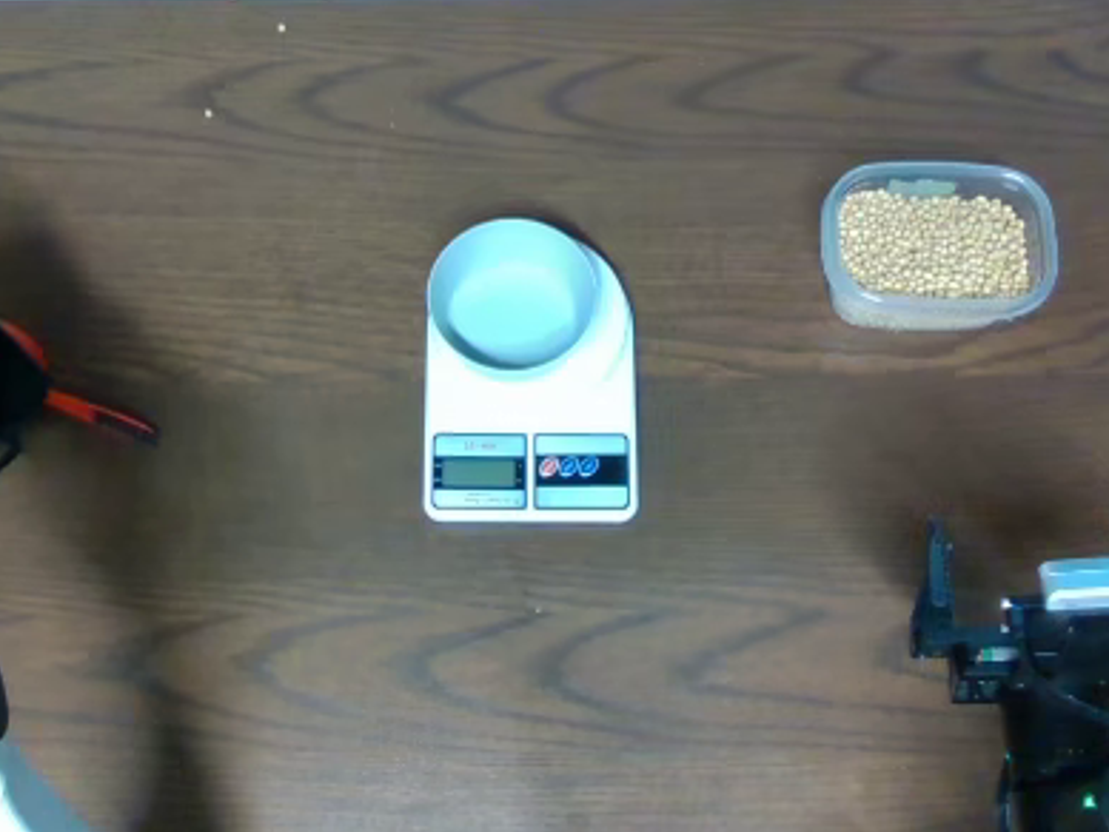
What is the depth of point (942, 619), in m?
0.707
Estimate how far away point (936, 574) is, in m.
0.729
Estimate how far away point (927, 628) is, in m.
0.707
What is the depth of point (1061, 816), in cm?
63.0
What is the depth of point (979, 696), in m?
0.735
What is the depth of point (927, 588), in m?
0.723
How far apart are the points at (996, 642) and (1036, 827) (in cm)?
9.6
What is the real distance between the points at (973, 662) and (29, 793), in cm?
48.7
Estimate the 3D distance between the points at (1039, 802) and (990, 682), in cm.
6.8
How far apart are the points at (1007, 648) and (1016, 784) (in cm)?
7.4
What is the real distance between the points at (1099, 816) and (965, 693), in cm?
14.3
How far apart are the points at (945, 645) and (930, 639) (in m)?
0.015
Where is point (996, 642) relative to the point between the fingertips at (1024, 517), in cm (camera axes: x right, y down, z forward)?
-4.0, 6.4, -5.7
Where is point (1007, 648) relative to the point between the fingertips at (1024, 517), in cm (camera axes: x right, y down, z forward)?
-3.5, 6.7, -6.0
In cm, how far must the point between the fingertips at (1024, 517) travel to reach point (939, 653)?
9.7
